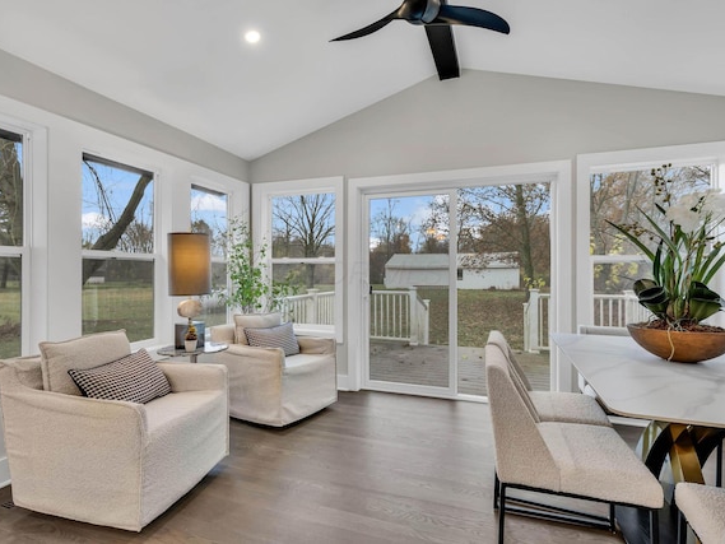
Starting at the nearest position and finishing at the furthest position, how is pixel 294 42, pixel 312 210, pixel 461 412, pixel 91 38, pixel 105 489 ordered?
pixel 105 489 < pixel 91 38 < pixel 294 42 < pixel 461 412 < pixel 312 210

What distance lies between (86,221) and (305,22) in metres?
2.09

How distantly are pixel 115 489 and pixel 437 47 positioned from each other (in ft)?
11.6

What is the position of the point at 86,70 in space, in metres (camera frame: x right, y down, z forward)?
(-1.79, -1.31, 2.56)

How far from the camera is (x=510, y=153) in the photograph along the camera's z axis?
3537mm

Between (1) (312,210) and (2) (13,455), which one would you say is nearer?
(2) (13,455)

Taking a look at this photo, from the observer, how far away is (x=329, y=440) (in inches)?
113

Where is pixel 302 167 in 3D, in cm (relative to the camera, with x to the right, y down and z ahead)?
(-64, -112, 425)

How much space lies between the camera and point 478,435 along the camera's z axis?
9.73 ft

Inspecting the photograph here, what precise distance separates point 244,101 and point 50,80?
4.31ft

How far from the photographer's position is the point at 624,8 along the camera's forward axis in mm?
2292

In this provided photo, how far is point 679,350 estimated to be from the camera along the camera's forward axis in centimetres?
177

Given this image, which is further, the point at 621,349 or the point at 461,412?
the point at 461,412

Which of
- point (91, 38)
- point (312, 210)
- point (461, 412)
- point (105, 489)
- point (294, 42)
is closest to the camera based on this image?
point (105, 489)

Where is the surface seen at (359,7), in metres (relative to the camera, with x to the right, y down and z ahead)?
(-0.02, -1.70, 2.54)

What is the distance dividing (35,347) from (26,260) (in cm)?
55

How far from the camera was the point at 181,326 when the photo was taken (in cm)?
291

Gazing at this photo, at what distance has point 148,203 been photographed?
340 centimetres

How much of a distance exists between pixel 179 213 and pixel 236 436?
1974 millimetres

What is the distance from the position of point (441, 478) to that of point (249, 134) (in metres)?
3.40

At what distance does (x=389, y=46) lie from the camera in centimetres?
314

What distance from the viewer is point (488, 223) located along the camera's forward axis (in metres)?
4.98

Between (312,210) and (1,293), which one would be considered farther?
(312,210)
